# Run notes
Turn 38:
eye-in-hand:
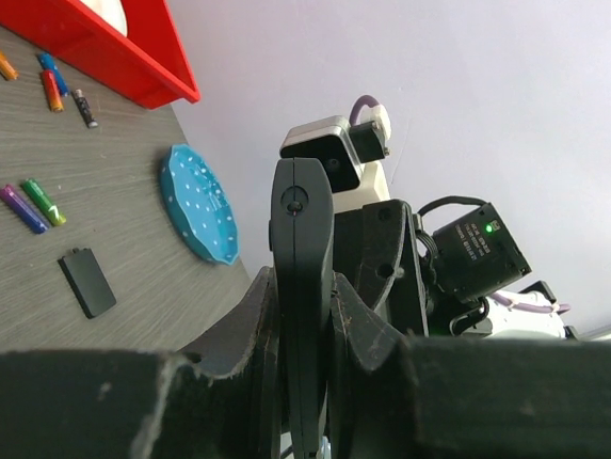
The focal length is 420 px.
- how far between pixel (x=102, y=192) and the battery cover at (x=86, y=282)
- 11.8 centimetres
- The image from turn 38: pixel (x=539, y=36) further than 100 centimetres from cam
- nope
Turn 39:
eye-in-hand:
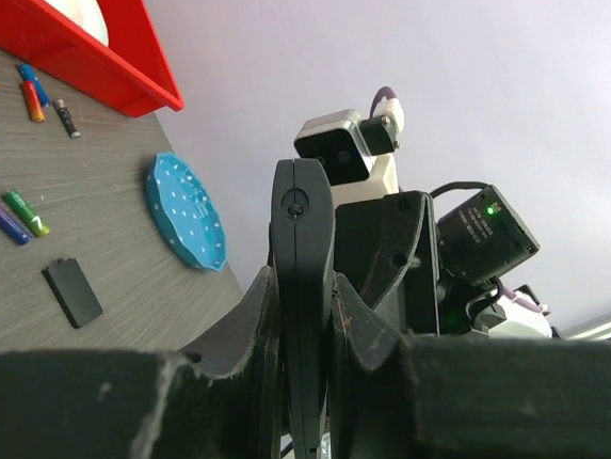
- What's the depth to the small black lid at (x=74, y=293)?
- 35.9 centimetres
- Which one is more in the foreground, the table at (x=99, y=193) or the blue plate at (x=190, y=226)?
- the table
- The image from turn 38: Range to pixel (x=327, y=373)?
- 10.4 centimetres
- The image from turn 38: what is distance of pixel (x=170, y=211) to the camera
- 56.0 centimetres
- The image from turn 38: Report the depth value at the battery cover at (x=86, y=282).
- 36.0 centimetres
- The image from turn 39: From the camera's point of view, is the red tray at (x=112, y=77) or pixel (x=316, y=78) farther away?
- pixel (x=316, y=78)
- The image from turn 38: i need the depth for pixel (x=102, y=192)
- 44.0 centimetres
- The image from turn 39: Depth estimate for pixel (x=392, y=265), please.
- 21.0 centimetres
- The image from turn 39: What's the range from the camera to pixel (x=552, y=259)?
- 78.3 centimetres
